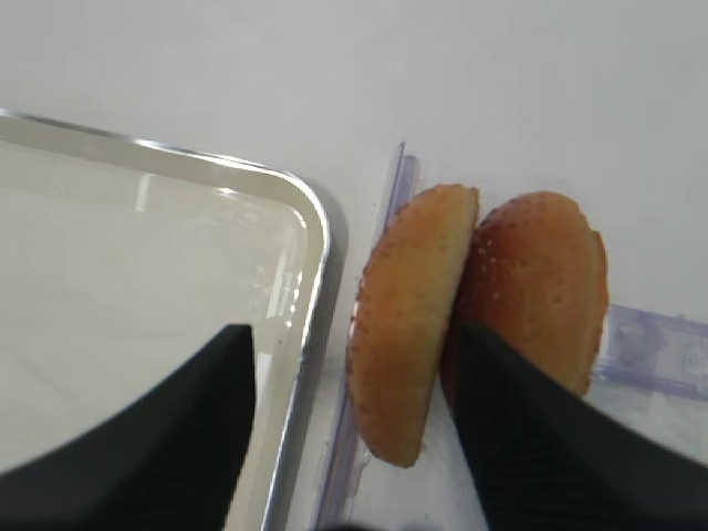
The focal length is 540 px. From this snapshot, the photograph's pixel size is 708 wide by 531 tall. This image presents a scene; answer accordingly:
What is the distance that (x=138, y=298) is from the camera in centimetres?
24.4

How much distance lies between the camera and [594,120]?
0.254m

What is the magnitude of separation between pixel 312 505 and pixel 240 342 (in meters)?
0.165

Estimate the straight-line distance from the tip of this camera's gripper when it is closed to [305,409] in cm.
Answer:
13.2

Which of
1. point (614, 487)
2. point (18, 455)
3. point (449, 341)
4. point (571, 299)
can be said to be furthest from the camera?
point (18, 455)

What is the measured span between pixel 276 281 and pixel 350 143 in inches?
2.88

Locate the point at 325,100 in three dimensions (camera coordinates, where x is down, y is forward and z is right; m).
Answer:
(-0.070, 0.254, -0.015)

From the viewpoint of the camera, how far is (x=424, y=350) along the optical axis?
0.470ft

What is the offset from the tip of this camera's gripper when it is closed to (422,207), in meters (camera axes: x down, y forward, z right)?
(-0.038, 0.042, 0.020)

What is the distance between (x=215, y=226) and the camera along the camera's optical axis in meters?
0.247

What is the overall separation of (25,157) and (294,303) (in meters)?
0.139

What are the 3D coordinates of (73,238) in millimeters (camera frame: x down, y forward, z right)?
(-5, 245, -128)

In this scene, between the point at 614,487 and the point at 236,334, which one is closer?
the point at 614,487

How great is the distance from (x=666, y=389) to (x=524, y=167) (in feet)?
0.389

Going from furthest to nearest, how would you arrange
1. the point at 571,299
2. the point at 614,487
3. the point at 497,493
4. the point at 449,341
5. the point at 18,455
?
the point at 18,455
the point at 449,341
the point at 571,299
the point at 497,493
the point at 614,487

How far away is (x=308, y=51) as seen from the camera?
0.839ft

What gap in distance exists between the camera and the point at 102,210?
0.247 meters

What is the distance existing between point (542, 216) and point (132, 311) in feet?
0.588

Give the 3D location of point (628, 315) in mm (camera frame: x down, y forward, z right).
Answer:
(31, 247, 123)

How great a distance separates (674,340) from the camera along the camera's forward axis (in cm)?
24.6

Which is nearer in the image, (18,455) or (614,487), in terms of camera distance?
(614,487)

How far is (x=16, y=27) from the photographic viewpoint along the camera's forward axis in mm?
253

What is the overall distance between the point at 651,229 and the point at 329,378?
0.533ft

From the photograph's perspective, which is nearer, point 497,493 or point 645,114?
point 497,493

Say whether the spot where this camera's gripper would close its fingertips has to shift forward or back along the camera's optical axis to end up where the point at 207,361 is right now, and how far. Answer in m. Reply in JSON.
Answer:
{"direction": "back", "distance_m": 0.025}

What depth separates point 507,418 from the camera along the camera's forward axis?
0.292 ft

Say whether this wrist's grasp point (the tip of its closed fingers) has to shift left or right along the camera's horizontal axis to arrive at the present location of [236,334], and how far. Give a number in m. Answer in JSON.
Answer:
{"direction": "left", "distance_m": 0.024}
